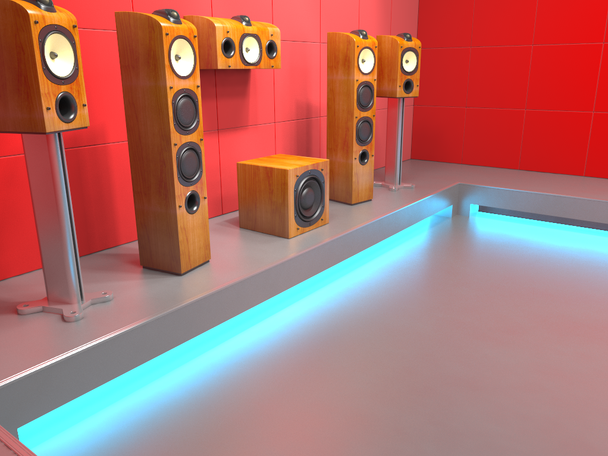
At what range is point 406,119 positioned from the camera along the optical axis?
4.84m

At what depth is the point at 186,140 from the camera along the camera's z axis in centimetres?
212

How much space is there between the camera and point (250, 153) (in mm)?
3245

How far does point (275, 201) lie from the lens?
105 inches

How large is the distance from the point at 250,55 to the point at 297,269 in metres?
1.18

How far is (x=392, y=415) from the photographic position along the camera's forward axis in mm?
1707

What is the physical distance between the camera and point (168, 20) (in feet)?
6.50

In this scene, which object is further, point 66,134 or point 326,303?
point 326,303

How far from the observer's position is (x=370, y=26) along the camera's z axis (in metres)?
4.09

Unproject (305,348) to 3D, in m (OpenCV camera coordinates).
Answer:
(0.01, 0.48, 2.13)

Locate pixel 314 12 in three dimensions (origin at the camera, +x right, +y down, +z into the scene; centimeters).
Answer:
(7, -144, 351)

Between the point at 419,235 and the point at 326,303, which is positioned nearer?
the point at 326,303

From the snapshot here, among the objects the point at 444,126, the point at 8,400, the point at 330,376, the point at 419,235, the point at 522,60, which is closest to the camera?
the point at 8,400

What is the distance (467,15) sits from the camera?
174 inches

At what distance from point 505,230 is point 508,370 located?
1885 millimetres

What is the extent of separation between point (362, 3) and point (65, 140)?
2.57 meters

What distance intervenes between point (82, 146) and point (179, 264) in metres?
0.72

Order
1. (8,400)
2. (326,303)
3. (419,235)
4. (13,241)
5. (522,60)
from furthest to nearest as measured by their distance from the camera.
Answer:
1. (522,60)
2. (419,235)
3. (326,303)
4. (13,241)
5. (8,400)

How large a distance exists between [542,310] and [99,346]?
1.92 m

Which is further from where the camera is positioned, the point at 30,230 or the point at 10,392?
the point at 30,230

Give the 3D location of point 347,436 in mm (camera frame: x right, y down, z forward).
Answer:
(132, 637, 1614)

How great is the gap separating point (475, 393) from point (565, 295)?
1.07 m

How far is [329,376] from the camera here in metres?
1.93
